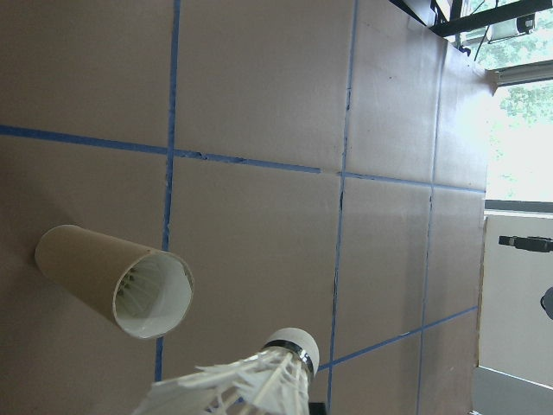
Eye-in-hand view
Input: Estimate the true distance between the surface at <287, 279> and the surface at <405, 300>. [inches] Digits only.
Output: 16.9
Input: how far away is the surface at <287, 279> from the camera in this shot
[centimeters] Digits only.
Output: 73.3
